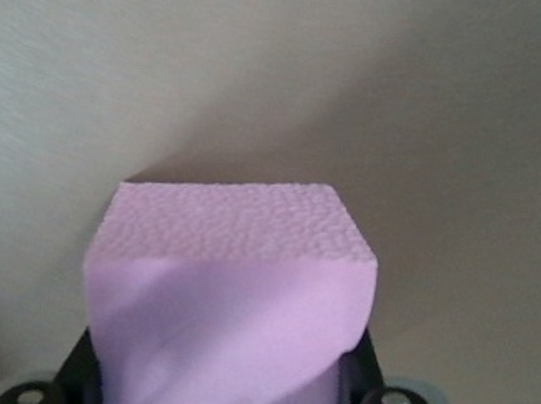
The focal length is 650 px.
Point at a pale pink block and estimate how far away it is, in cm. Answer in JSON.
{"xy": [228, 291], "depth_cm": 13.2}
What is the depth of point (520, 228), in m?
0.194
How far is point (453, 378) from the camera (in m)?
0.205
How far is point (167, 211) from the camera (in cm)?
15.8
